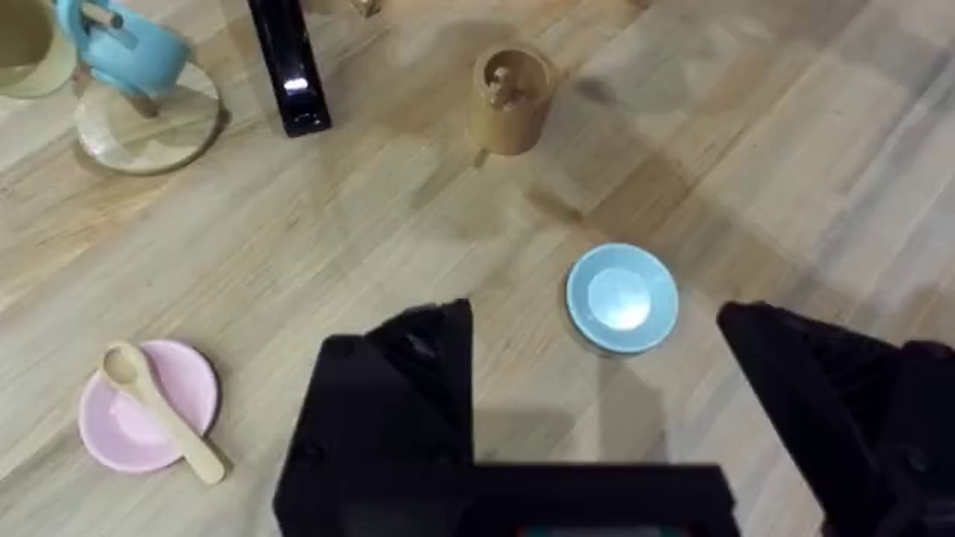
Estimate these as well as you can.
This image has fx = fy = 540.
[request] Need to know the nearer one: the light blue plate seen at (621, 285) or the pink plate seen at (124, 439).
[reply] The pink plate
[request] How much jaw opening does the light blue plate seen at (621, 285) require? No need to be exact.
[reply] Around 8 cm
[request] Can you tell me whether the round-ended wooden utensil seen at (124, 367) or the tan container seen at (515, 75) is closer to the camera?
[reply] The round-ended wooden utensil
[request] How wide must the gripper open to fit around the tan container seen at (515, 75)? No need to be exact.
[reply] Around 6 cm
